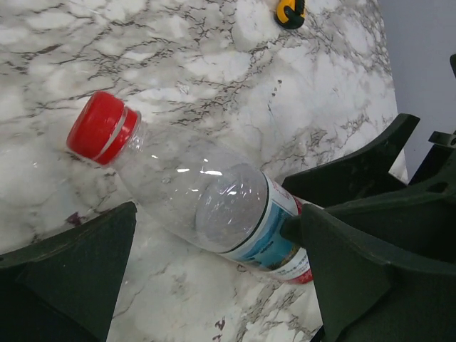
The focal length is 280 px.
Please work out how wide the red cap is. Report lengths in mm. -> 22 mm.
